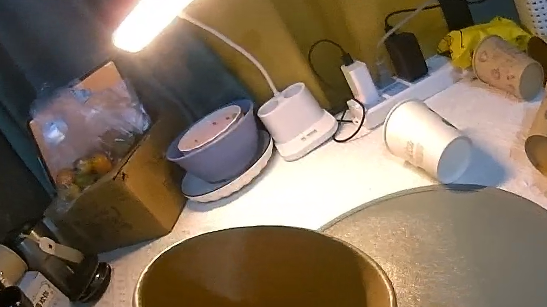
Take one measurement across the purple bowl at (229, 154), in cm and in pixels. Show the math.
True span ≈ 13.0 cm
Edges: (184, 168), (256, 126)
Apparent span = √((256 - 184)² + (168 - 126)²) = 83 px
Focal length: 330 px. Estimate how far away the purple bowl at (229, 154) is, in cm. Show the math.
Depth = focal length × true span / apparent span = 330 × 13.0 / 83 = 51.7 cm
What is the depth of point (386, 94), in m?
0.45
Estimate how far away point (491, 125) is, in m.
0.32
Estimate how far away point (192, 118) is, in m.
0.65
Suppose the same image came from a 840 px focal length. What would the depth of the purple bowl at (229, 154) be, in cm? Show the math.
Depth = focal length × true span / apparent span = 840 × 13.0 / 83 = 131.6 cm
